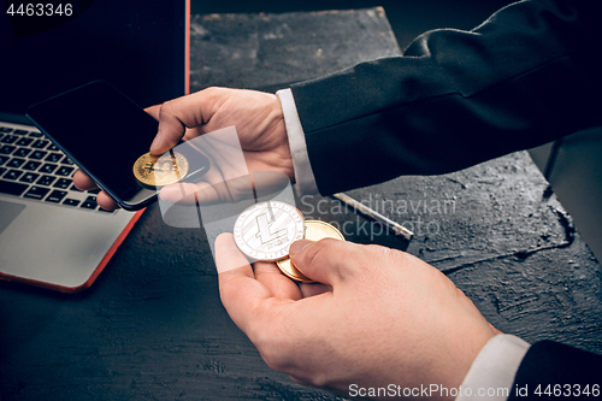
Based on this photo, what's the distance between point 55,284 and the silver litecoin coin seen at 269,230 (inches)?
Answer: 4.6
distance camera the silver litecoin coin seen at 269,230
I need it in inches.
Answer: 9.4
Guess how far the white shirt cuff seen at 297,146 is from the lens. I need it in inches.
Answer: 9.5
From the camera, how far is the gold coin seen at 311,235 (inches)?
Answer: 9.4
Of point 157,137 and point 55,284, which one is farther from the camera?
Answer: point 157,137
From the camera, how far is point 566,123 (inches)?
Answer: 9.6
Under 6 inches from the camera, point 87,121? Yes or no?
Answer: No.
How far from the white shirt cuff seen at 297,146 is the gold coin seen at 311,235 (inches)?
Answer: 2.1
